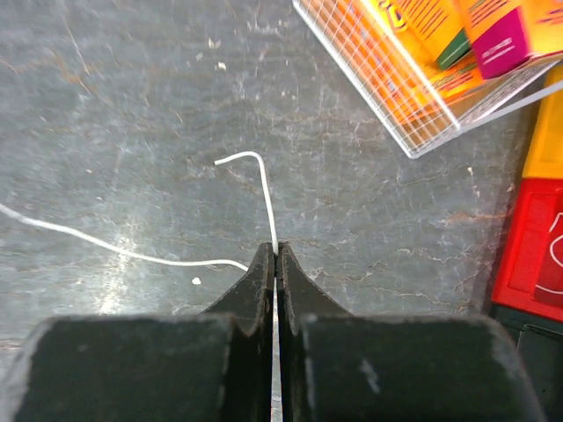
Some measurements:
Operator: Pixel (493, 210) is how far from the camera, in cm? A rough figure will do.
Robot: 34cm
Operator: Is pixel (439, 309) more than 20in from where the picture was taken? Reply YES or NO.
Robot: NO
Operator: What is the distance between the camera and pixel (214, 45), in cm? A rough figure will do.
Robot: 33cm
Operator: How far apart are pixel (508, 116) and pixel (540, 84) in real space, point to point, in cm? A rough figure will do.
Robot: 4cm
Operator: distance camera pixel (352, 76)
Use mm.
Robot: 337mm
